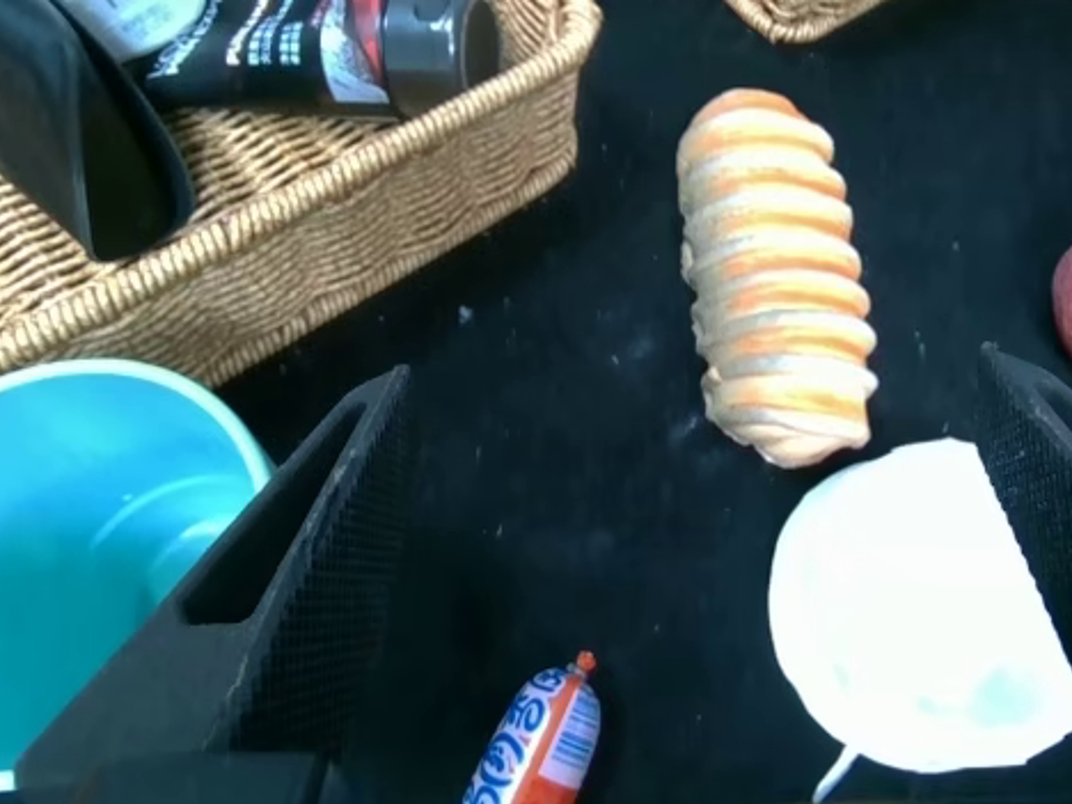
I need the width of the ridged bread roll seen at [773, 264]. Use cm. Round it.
6 cm
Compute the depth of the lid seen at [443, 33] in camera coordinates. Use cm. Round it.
24 cm
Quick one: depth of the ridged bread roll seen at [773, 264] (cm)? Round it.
25 cm
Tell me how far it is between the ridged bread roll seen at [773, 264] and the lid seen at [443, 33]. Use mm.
134 mm
